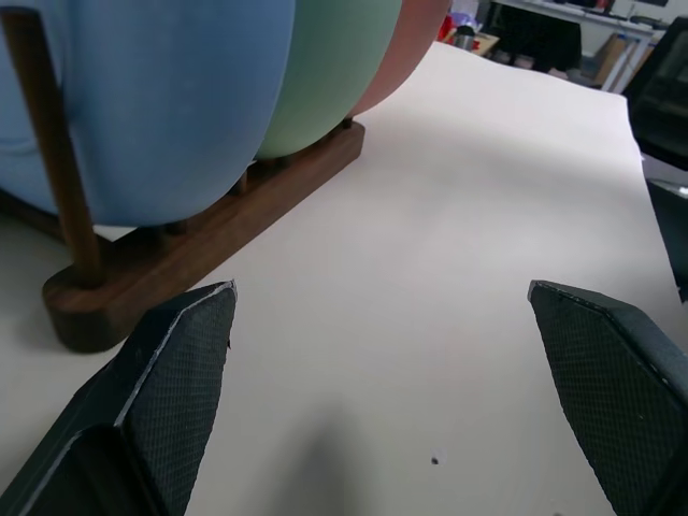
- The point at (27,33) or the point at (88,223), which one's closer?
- the point at (27,33)
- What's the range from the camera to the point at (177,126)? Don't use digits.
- eleven centimetres
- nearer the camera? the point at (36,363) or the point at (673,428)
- the point at (673,428)
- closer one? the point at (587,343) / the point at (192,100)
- the point at (587,343)
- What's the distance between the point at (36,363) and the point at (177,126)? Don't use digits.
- nine centimetres
